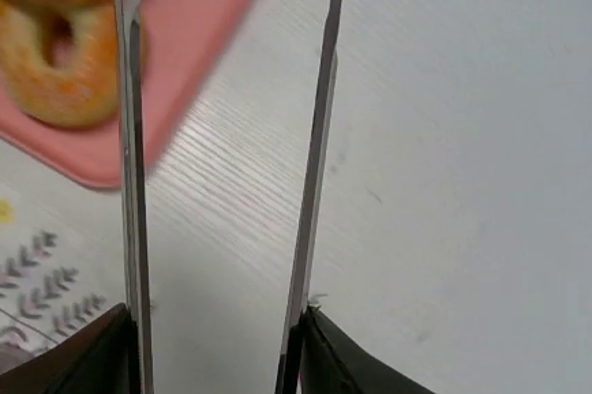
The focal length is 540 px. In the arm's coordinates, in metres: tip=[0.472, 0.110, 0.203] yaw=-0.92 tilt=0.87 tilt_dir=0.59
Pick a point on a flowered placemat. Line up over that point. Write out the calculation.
Flowered placemat: at (3, 271)
Spot straight below the gripper: (206, 280)
Offset right in the image ≈ -0.124 m
Offset up in the image ≈ 0.004 m
Image right, in the arm's axes = (cos(yaw), sin(yaw)) = (cos(-0.92), sin(-0.92)) = (0.606, -0.796)
Image up, in the arm's axes = (-sin(yaw), cos(yaw)) = (0.796, 0.606)
Move = offset right × image right + offset up × image up = -0.124 × (0.606, -0.796) + 0.004 × (0.796, 0.606) = (-0.072, 0.101) m
Target = tip + move = (0.472, 0.110) + (-0.072, 0.101) = (0.400, 0.211) m
Distance to move = √((-0.072)² + 0.101²) = 0.124 m
Lined up before moving (within 0.02 m)? 0.124 ≥ 0.02, so no
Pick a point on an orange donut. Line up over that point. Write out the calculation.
Orange donut: at (72, 94)
Spot straight below the gripper: (206, 280)
Offset right in the image ≈ -0.075 m
Offset up in the image ≈ 0.103 m
Image right, in the arm's axes = (cos(yaw), sin(yaw)) = (cos(-0.92), sin(-0.92)) = (0.606, -0.796)
Image up, in the arm's axes = (-sin(yaw), cos(yaw)) = (0.796, 0.606)
Move = offset right × image right + offset up × image up = -0.075 × (0.606, -0.796) + 0.103 × (0.796, 0.606) = (0.037, 0.122) m
Target = tip + move = (0.472, 0.110) + (0.037, 0.122) = (0.509, 0.232) m
Distance to move = √(0.037² + 0.122²) = 0.127 m
Lined up before moving (within 0.02 m)? 0.127 ≥ 0.02, so no
